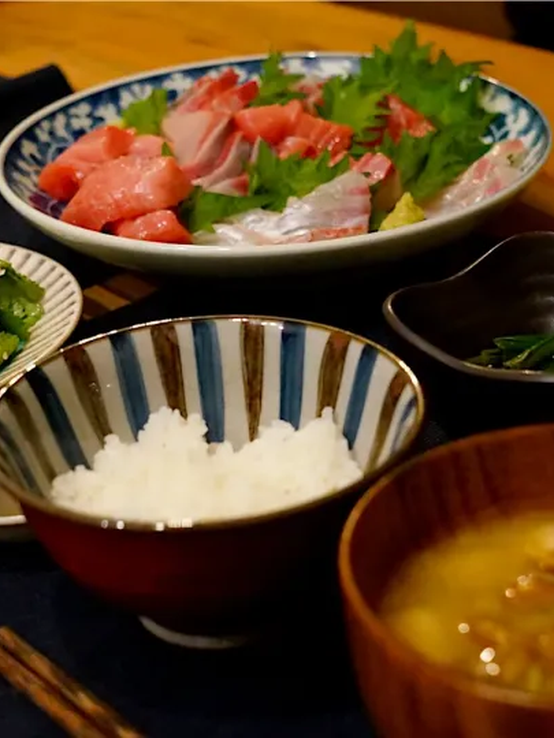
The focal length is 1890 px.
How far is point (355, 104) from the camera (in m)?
0.914
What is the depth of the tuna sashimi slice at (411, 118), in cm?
90.2
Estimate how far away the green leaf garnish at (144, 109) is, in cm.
94.0
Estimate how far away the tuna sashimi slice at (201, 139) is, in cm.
89.3
